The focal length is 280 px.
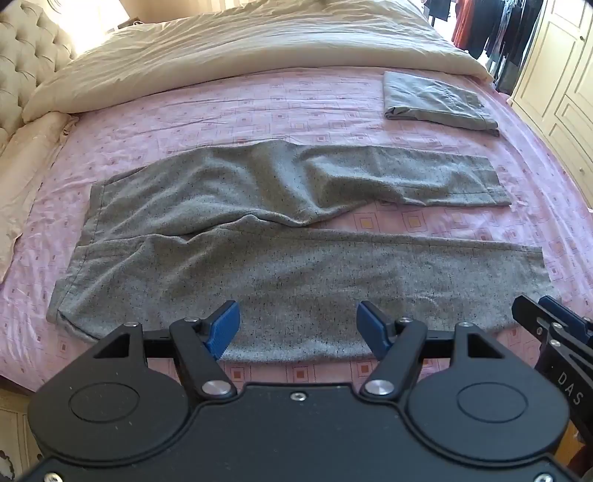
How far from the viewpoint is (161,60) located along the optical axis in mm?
714

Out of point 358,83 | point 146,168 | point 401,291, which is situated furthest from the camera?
point 358,83

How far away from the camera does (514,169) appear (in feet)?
1.562

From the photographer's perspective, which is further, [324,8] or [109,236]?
[324,8]

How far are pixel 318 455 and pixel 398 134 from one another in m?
0.592

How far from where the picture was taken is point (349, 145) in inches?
19.34

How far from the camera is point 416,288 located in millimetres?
348

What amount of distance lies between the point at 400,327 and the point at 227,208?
349mm

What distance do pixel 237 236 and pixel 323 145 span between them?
0.261m

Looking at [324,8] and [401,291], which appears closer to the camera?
[401,291]

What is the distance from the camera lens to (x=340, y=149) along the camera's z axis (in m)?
0.490

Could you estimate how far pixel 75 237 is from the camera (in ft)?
1.371

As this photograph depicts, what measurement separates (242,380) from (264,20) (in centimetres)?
122.6

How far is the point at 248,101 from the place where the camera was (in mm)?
612

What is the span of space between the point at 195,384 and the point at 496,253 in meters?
0.460

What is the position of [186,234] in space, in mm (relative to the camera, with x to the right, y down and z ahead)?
(-171, -14, 396)

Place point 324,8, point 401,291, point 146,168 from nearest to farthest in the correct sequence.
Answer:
point 401,291, point 146,168, point 324,8

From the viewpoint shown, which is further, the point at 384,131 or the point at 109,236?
the point at 384,131

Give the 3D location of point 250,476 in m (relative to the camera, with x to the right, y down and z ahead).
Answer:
(-0.009, 0.041, 0.036)

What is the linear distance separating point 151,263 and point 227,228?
0.130m

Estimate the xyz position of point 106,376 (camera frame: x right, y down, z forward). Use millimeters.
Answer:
(-53, 36, 56)

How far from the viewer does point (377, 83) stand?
2.137 ft

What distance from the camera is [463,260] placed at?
36.6 cm
